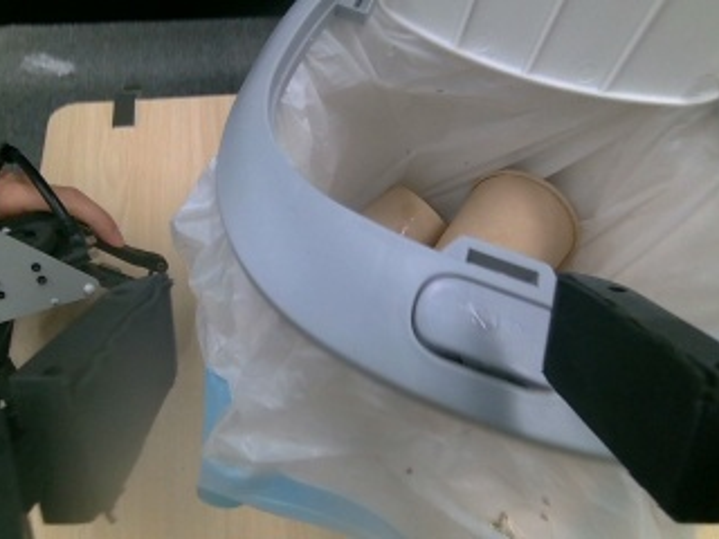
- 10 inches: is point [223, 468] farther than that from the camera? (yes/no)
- no
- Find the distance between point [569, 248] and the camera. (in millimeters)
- approx. 290 millimeters
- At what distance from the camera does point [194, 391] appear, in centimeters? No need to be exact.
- approx. 34 centimeters
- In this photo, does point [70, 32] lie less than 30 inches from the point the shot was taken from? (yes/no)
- no
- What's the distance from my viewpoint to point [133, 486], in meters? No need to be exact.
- approx. 0.31 meters
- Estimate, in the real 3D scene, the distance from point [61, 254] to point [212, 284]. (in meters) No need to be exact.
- approx. 0.17 meters
